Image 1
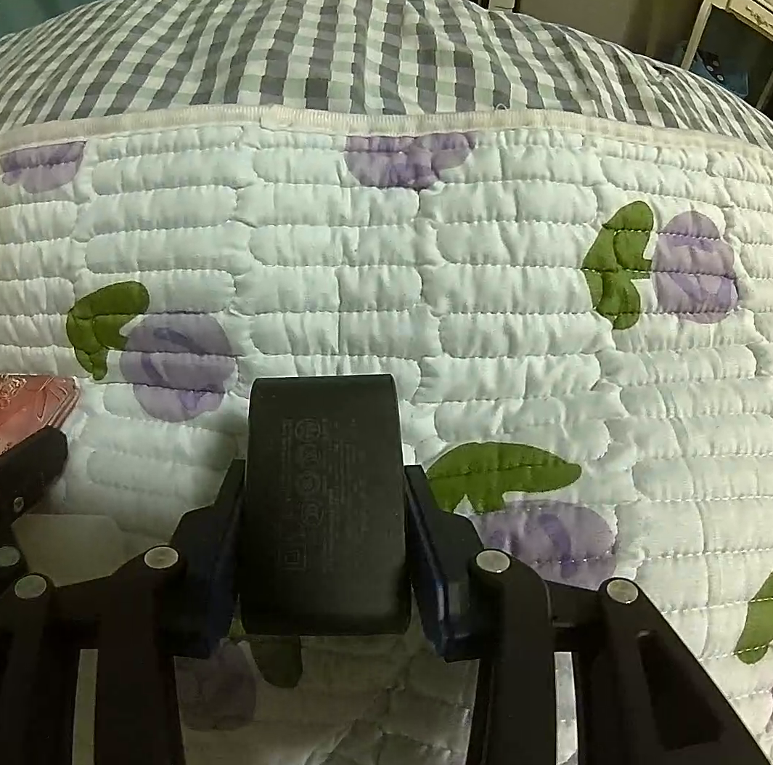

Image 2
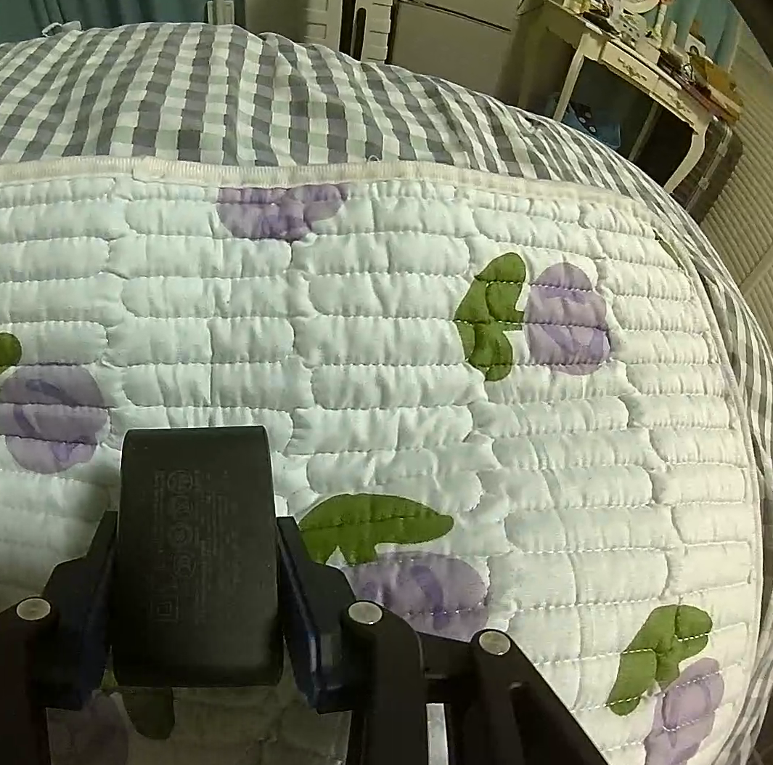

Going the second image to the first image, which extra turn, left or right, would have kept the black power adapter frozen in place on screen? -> right
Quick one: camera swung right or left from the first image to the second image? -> right
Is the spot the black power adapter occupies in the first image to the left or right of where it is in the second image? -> right
